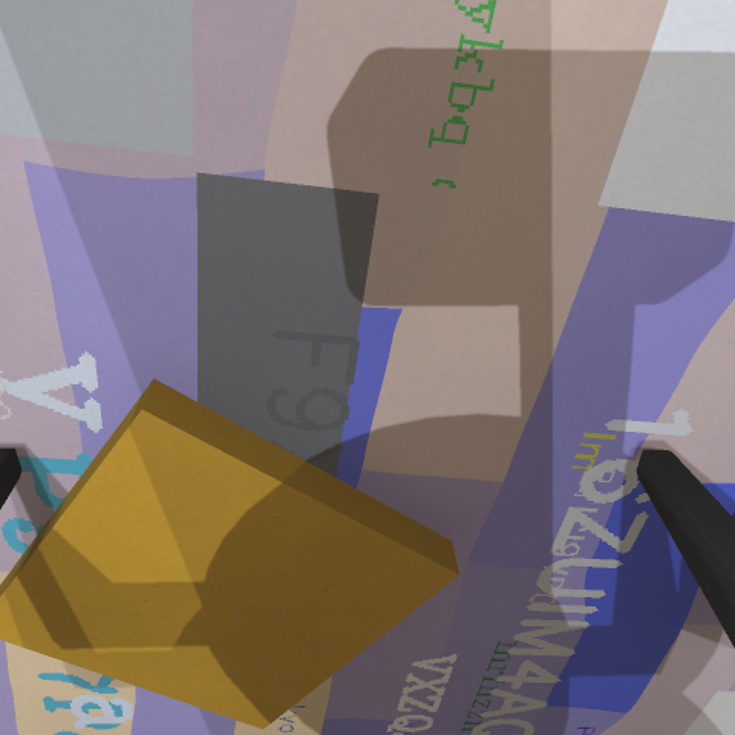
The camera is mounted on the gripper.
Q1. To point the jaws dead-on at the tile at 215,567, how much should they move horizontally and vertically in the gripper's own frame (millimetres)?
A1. left: 22, then down: 21

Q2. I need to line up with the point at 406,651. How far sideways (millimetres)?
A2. right: 15

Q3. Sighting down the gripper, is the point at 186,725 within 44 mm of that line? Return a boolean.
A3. False

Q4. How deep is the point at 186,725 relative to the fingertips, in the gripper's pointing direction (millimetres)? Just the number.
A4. 6

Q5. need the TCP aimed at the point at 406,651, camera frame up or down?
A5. down

